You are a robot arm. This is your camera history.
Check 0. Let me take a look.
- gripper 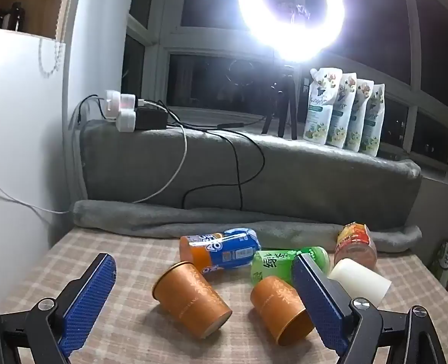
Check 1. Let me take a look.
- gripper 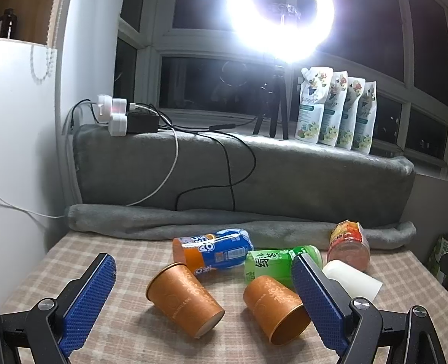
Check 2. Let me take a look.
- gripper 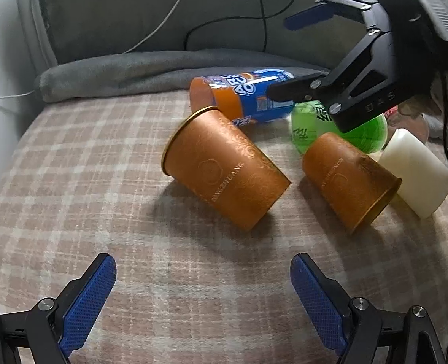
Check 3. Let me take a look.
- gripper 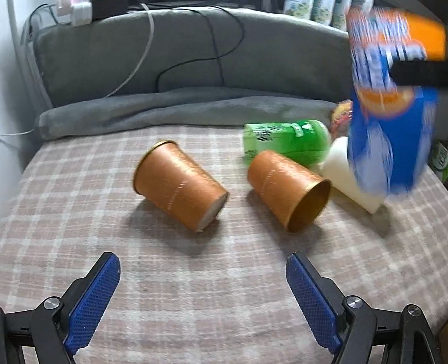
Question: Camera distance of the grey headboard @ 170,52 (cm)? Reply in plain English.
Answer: Its depth is about 34.3 cm.

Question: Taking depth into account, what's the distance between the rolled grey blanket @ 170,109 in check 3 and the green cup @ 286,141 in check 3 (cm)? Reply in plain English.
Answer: I'd say 20.0 cm.

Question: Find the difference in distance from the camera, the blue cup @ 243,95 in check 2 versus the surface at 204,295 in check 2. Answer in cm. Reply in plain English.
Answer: Depth difference is 7.1 cm.

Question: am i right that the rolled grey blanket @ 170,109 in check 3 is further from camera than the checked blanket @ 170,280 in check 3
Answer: Yes

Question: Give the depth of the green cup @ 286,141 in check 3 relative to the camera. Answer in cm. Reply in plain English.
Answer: About 29.2 cm from the camera.

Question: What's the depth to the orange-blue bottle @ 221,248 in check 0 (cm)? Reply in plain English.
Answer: The orange-blue bottle @ 221,248 in check 0 sits about 34.0 cm away.

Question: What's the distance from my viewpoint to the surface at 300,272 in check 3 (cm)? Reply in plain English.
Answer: About 9.8 cm.

